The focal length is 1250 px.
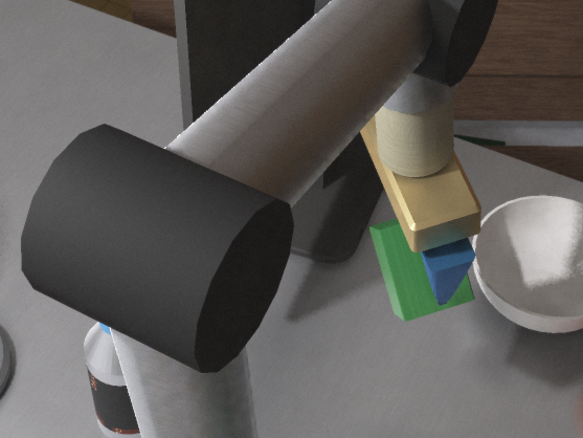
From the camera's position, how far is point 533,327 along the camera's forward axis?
3.648 ft

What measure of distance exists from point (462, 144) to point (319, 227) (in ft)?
0.650

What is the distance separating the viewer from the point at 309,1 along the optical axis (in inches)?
42.77

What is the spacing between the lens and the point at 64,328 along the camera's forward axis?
1.152m

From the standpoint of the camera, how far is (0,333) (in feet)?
3.696

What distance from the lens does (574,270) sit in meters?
1.193

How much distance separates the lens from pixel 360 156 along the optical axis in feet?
4.223

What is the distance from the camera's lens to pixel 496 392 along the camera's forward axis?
1109 millimetres

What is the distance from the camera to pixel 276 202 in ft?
1.712

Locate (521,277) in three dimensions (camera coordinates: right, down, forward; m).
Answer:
(0.220, 0.055, 1.192)

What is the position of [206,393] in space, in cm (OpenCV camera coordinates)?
(-4.0, 8.2, 59.2)

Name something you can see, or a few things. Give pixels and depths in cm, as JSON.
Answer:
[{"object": "bowl", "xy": [552, 263], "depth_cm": 120.1}]

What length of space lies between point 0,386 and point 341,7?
0.566m

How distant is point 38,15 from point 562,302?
685 mm
